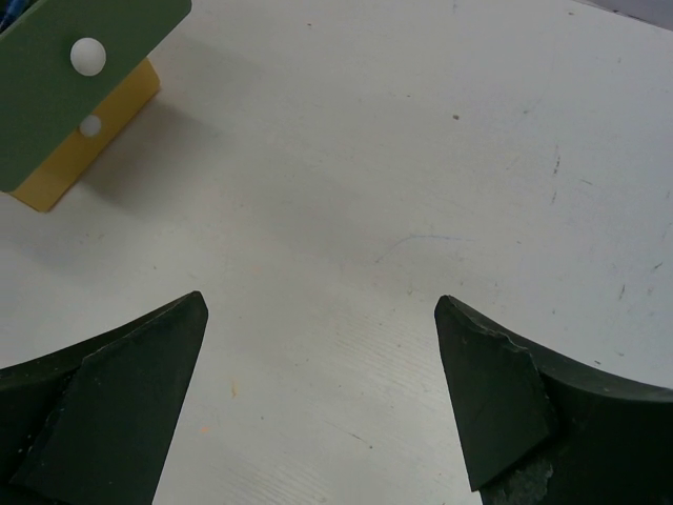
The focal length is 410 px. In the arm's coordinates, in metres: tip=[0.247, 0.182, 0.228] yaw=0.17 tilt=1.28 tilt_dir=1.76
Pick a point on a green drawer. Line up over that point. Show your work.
Green drawer: pixel (45, 97)
Where the gripper would land: (341, 374)
Offset right in the image ≈ -0.165 m
Offset up in the image ≈ 0.133 m
Image right, in the arm's axes = (cos(yaw), sin(yaw)) = (cos(0.17), sin(0.17)) = (0.986, 0.169)
Image up, in the arm's axes = (-sin(yaw), cos(yaw)) = (-0.169, 0.986)
Move = offset right × image right + offset up × image up = -0.165 × (0.986, 0.169) + 0.133 × (-0.169, 0.986) = (-0.185, 0.103) m
New position = tip + move = (0.247, 0.182) + (-0.185, 0.103) = (0.062, 0.285) m
Distance to move = √((-0.185)² + 0.103²) = 0.212 m
Lined up before the move (within 0.02 m)? 0.212 ≥ 0.02, so no
